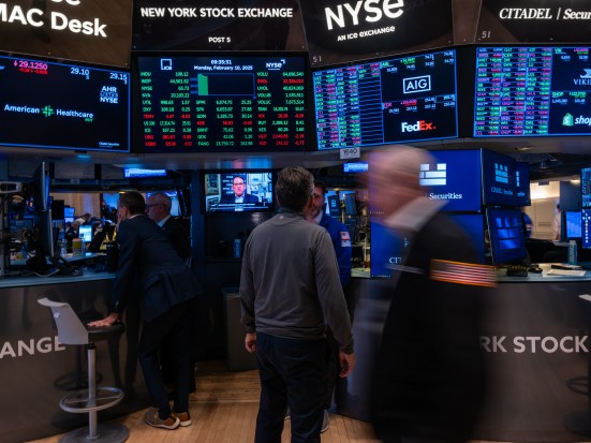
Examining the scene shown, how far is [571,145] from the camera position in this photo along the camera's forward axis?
383 centimetres

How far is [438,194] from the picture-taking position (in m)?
3.56

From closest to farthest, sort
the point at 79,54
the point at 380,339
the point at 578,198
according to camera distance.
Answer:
the point at 380,339 < the point at 79,54 < the point at 578,198

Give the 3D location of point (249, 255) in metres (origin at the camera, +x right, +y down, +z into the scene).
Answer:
(-0.22, 0.16, 2.40)

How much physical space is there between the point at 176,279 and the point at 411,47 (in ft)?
7.73

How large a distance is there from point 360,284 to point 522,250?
1422mm

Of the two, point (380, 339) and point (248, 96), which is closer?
point (380, 339)

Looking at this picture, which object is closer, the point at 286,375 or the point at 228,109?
the point at 286,375

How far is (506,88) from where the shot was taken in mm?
3568

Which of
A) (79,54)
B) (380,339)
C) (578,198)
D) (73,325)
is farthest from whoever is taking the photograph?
(578,198)

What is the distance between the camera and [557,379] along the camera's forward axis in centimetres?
332

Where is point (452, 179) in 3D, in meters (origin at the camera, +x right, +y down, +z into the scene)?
(1.12, -0.30, 3.54)

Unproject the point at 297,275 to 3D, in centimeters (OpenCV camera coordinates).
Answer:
(1, 24, 221)

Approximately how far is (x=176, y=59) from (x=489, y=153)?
251 cm

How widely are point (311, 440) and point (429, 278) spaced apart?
904 mm

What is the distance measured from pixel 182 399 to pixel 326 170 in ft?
11.8

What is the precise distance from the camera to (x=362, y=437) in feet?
11.2

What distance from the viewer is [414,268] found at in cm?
197

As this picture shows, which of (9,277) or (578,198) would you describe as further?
(578,198)

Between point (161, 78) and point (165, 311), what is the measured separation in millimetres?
1852

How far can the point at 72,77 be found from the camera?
3.82 meters

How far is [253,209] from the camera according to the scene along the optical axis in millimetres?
5246

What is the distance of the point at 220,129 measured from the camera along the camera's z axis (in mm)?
4038
